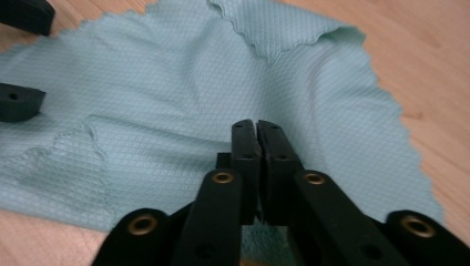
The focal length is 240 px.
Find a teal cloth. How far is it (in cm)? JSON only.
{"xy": [152, 78], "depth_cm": 13.9}
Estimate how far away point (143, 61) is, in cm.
14.3
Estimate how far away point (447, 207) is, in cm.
12.5
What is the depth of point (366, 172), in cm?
12.8
